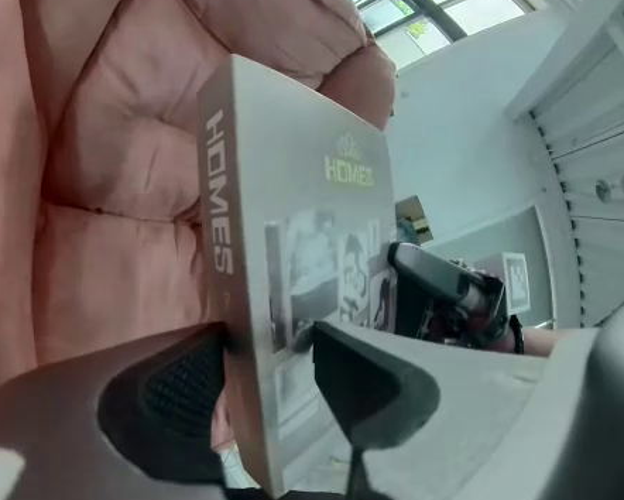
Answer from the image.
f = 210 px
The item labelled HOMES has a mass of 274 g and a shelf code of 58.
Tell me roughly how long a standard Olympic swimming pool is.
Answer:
A standard Olympic swimming pool is 50 metres long.
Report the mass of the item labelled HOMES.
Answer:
274 g
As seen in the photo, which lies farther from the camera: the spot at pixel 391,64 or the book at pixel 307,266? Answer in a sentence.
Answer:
My answer is the spot at pixel 391,64.
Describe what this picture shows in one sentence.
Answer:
A gripper with dark fingertips holds a grey box-like book labelled HOMES beside a pink cushioned surface, with a second gripper and a bright room behind it.
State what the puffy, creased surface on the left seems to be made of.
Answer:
Padded fabric or soft leather
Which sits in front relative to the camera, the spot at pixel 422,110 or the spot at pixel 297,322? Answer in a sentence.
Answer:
The closer one is the spot at pixel 297,322.
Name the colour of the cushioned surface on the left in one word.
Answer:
Pink
